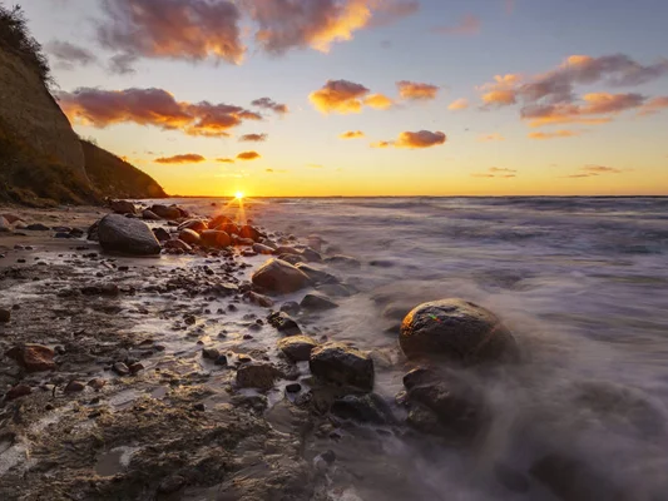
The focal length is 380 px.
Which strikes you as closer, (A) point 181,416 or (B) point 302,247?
(A) point 181,416

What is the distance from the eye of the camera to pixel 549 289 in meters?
6.55

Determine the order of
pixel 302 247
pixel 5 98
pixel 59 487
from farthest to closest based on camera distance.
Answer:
1. pixel 5 98
2. pixel 302 247
3. pixel 59 487

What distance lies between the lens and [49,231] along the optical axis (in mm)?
9444

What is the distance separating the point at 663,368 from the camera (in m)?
3.64

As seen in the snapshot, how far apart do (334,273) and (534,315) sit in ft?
13.1

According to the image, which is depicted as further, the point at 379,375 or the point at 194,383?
the point at 379,375

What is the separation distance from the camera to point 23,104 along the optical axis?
19.4 m

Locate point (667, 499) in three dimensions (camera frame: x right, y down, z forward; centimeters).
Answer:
(199, 149, 226)

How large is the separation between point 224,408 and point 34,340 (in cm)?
193

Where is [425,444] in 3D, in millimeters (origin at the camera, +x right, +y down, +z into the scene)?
(640, 1352, 2662)

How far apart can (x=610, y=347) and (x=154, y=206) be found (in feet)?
65.6

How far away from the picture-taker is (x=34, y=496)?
1.78 meters

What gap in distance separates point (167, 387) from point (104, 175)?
67.4 meters

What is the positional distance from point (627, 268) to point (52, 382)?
1036cm

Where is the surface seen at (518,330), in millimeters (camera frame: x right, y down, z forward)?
(2236, 965, 4607)

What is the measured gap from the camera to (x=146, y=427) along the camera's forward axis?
234cm

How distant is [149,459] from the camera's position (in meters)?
2.10

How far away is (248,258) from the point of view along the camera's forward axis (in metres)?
9.31

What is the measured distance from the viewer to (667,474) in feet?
7.89

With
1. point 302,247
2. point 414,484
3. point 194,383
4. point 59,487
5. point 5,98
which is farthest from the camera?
point 5,98

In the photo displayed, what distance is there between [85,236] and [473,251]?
10.5m
